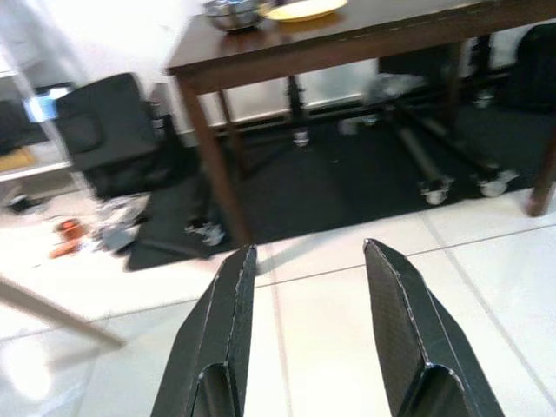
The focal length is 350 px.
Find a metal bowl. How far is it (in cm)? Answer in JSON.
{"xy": [233, 13], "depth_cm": 78.8}
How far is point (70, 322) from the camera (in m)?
0.789
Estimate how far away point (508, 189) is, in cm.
114.1
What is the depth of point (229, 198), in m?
0.863
